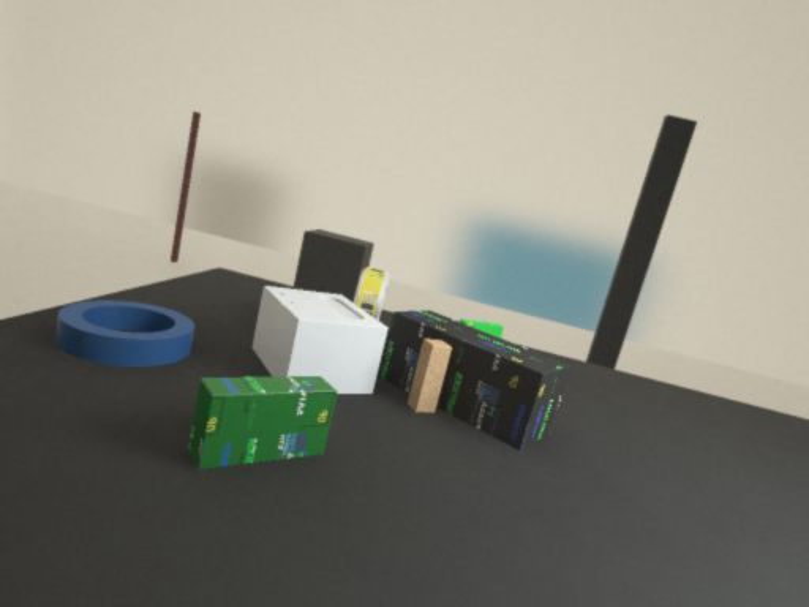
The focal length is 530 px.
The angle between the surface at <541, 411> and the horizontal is 90 degrees.
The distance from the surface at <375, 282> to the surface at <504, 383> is 271 mm.
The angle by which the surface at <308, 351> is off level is 90 degrees.
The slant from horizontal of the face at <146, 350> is 90 degrees.
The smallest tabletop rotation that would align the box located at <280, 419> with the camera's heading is 51 degrees.
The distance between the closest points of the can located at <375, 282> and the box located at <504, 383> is 102 mm.
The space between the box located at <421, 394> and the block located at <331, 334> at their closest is 35 mm.
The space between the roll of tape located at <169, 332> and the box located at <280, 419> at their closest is 138 mm.
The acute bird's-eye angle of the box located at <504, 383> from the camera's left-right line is 39 degrees.
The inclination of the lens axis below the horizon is 11 degrees.
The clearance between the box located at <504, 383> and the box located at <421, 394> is 6 mm.
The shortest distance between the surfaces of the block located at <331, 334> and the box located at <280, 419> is 78 mm.
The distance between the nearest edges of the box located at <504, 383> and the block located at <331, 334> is 28 mm.
